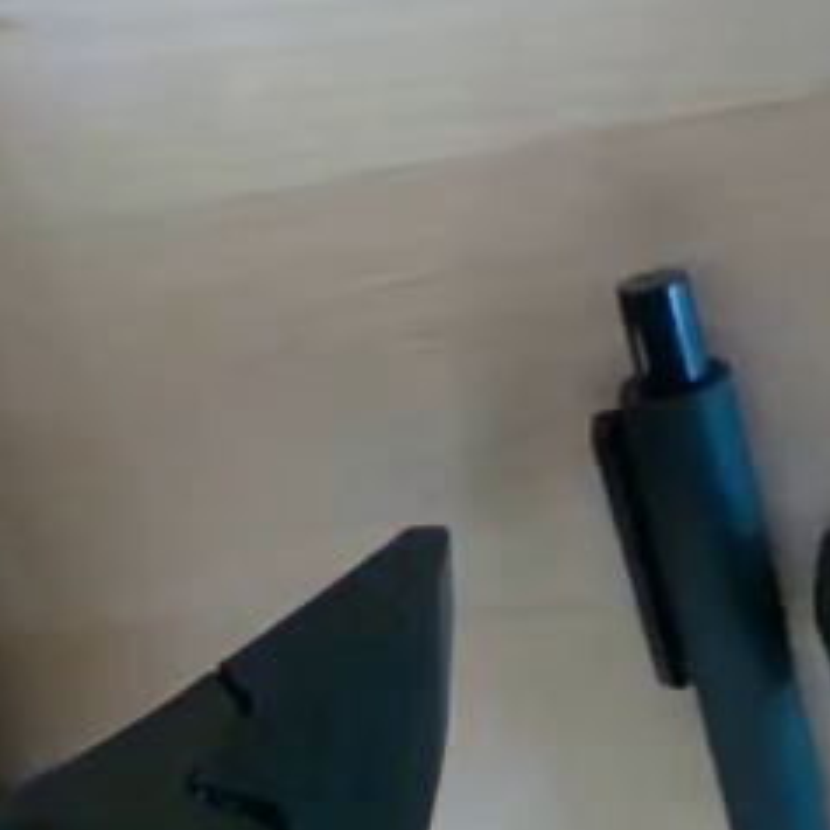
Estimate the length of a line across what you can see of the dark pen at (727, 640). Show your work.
Real size ≈ 1.2 cm
Opposite edges: (651, 660), (787, 626)
Size in pixels = √((787 - 651)² + (660 - 626)²) = 140 px
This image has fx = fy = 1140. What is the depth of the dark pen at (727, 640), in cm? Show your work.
Depth = focal length × real size / size in pixels = 1140 × 1.2 / 140 = 9.8 cm
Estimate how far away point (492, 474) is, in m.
0.100
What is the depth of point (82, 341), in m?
0.103
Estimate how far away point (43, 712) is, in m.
0.122
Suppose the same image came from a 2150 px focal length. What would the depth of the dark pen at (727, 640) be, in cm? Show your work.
Depth = focal length × real size / size in pixels = 2150 × 1.2 / 140 = 18.4 cm
